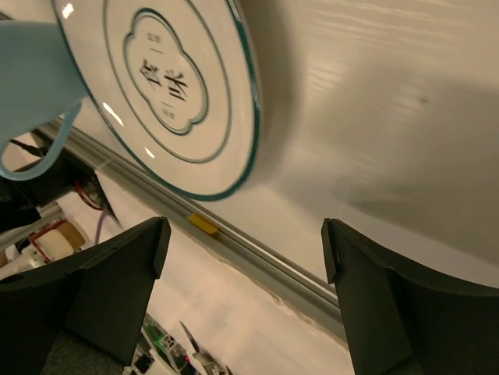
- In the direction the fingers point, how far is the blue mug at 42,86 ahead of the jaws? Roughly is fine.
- 13 cm
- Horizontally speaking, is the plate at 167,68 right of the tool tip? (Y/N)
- N
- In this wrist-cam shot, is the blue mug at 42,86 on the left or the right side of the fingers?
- Left
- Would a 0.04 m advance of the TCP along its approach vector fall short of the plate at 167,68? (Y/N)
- Y
